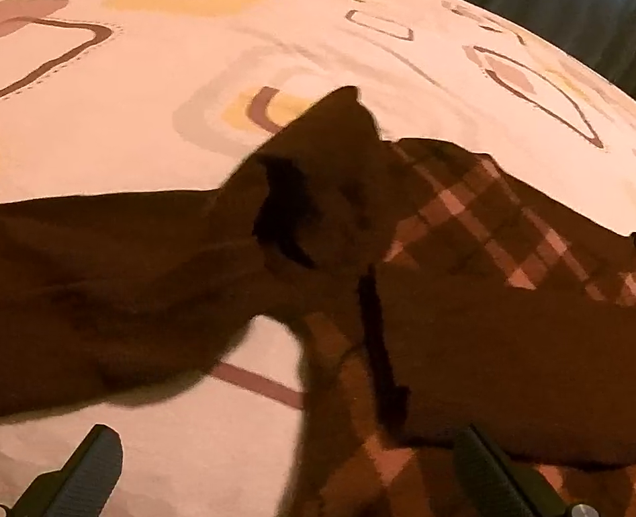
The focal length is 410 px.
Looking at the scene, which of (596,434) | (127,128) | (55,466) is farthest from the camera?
(127,128)

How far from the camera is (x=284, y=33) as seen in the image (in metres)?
0.424

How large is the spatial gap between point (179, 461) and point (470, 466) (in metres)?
0.098

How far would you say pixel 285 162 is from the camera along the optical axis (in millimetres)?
166

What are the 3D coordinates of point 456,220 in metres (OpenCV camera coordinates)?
(0.086, -0.025, 0.246)

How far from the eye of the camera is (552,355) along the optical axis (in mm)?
194

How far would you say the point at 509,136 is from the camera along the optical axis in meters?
0.386

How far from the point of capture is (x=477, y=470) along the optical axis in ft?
0.302

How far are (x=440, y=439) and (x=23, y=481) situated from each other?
168 millimetres

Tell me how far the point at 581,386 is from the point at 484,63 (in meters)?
0.557

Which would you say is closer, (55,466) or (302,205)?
(55,466)

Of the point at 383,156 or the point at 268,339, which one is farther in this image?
the point at 383,156

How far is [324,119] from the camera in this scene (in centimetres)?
19.2

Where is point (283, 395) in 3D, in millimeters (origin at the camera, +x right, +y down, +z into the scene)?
(-13, 53, 153)

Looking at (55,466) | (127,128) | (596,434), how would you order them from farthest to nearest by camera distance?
(127,128)
(596,434)
(55,466)

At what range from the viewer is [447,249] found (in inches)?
8.87

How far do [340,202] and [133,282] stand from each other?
0.364ft

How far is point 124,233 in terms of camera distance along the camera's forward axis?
17.1 centimetres

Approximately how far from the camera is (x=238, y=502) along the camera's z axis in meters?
0.124

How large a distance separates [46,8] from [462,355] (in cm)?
62.9

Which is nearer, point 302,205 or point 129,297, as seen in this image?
point 129,297

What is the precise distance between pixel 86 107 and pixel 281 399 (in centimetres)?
24.8

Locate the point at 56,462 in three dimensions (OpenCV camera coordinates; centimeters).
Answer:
(-9.7, 7.3, 11.6)
